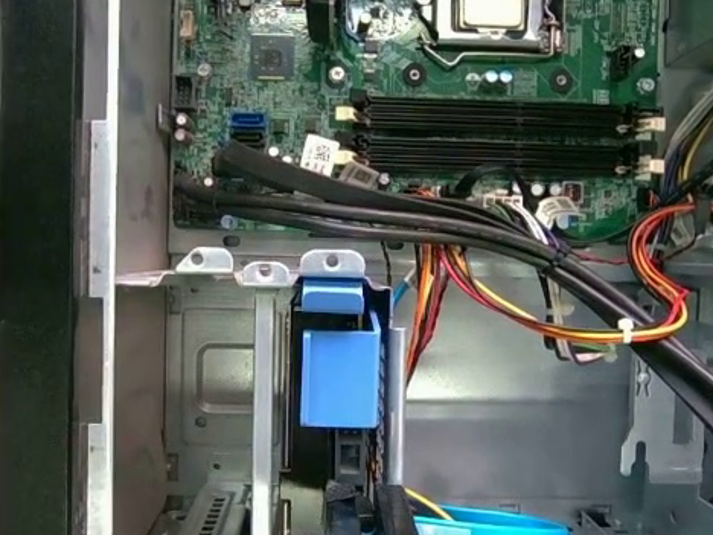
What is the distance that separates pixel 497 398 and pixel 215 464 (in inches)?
6.09

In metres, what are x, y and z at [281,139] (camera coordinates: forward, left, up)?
(0.302, 0.038, 0.064)

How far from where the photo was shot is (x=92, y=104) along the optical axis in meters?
0.147

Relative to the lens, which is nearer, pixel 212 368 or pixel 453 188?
pixel 453 188

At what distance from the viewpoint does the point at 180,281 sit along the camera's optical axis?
0.577ft

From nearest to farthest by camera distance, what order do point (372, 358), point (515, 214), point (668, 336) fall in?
point (372, 358)
point (668, 336)
point (515, 214)

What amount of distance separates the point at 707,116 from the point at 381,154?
0.540ft

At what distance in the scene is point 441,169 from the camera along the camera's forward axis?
11.86 inches

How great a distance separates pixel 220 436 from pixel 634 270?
0.219 m

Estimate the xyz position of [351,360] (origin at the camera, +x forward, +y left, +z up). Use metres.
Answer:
(0.163, 0.002, -0.025)

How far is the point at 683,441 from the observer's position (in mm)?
273

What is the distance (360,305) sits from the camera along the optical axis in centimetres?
16.2

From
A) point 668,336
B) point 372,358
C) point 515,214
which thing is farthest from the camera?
point 515,214

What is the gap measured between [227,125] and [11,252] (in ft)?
0.571

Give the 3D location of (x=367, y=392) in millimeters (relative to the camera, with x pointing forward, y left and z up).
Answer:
(164, -3, -34)

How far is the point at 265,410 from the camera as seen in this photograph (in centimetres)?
16.6

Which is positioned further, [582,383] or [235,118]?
[582,383]

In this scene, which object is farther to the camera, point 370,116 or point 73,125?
point 370,116

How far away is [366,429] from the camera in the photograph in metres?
0.170

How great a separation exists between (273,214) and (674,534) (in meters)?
0.248

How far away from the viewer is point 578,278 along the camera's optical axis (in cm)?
24.7

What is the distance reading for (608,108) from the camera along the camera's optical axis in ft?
1.009

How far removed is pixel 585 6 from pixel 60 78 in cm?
27.0
